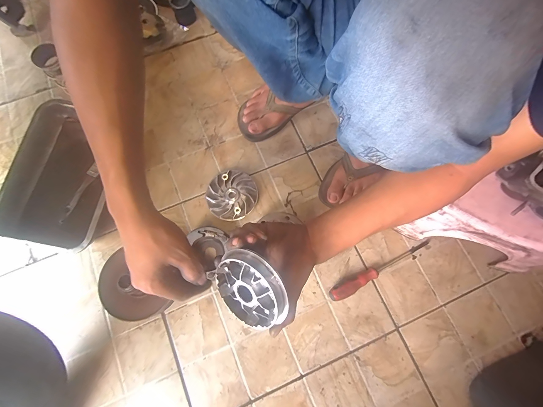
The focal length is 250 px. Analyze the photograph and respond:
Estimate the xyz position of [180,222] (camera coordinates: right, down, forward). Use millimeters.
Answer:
(-194, 40, 534)

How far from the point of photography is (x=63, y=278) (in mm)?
507

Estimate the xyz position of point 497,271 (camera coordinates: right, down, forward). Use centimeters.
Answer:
(45.8, 13.8, 50.8)

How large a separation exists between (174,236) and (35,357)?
295 millimetres

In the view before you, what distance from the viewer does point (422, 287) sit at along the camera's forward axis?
0.498 metres

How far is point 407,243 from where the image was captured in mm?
519

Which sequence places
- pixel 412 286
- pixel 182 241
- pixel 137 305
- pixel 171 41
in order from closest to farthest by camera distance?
pixel 182 241 < pixel 137 305 < pixel 412 286 < pixel 171 41

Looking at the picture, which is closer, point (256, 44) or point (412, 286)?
point (256, 44)

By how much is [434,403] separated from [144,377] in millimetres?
529

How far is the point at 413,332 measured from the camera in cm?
47.8

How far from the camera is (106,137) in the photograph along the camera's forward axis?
254mm

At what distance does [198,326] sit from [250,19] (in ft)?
1.635

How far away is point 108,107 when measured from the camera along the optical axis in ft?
0.812

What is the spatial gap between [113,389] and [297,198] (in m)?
0.496

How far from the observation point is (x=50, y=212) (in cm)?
51.9

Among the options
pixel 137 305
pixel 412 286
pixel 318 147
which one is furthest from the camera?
pixel 318 147

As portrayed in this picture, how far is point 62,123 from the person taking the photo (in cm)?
57.4

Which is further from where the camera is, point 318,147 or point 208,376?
point 318,147

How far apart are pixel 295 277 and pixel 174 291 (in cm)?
15.0

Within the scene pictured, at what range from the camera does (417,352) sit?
18.56 inches

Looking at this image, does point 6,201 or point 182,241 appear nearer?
point 182,241

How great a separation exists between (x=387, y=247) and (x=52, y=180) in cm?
73.8

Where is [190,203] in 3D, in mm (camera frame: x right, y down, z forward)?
(-176, 0, 541)
